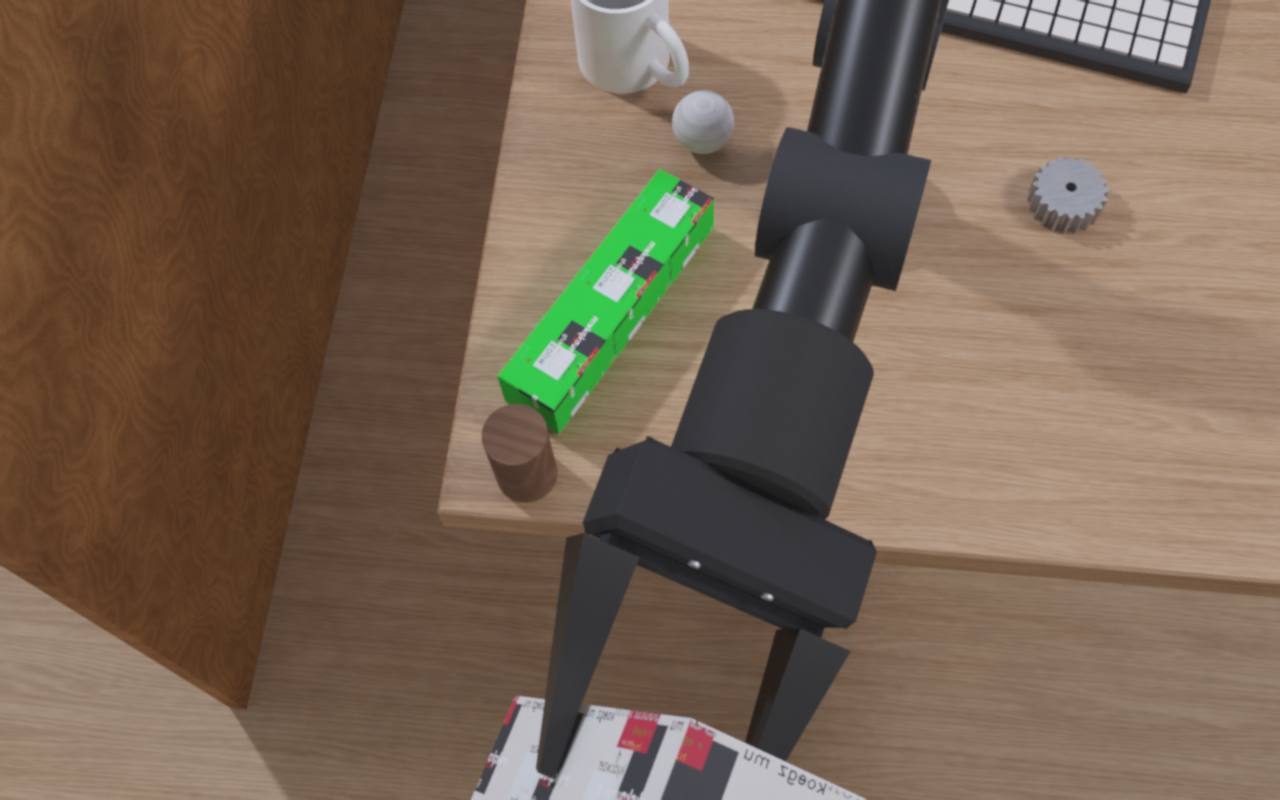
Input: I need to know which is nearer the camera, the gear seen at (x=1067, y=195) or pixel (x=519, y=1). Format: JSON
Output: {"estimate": "gear seen at (x=1067, y=195)"}
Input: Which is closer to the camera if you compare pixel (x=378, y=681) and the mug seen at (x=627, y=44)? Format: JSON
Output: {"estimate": "mug seen at (x=627, y=44)"}
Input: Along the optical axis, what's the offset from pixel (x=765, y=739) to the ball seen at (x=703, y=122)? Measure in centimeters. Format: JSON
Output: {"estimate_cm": 36.2}
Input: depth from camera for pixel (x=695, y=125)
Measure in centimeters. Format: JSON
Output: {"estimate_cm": 88.5}
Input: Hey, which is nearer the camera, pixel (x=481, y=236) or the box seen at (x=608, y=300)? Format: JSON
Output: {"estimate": "box seen at (x=608, y=300)"}
